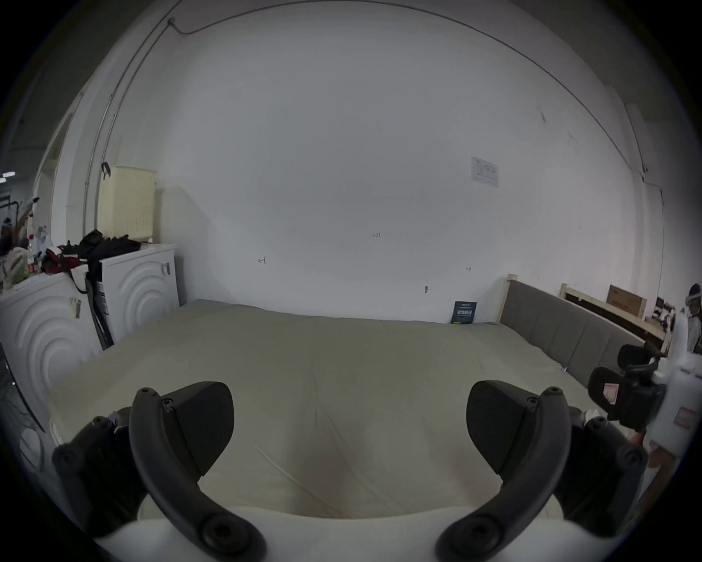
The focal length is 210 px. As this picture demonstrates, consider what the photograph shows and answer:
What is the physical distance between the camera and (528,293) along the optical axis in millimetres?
928

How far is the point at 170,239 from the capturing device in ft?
3.583

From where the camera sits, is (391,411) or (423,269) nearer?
(391,411)

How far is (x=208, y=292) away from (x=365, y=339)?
1075 mm

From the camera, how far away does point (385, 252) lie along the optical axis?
3.760 feet

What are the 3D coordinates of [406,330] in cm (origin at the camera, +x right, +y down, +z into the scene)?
(28.2, 25.3, 103.1)

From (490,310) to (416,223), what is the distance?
817 millimetres

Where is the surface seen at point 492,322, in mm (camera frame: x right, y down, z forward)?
(1013, 288, 1253)

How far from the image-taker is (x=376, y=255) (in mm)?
1150

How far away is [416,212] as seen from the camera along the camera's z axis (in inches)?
43.13

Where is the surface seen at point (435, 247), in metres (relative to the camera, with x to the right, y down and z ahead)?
(0.493, -0.202, 1.143)

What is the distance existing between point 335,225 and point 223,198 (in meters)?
0.731

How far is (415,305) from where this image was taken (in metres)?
1.224

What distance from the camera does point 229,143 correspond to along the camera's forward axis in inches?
37.99

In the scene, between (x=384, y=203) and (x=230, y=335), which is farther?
(x=384, y=203)

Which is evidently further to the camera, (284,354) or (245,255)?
(245,255)

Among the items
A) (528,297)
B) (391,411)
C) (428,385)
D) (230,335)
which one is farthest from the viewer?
(528,297)

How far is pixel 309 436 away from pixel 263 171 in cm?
125.5

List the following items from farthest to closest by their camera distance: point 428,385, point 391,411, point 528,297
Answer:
point 528,297 > point 428,385 > point 391,411

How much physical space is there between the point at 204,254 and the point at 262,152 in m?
0.737

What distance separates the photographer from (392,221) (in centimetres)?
110.8

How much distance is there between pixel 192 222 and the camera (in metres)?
1.074

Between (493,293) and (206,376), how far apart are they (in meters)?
1.615
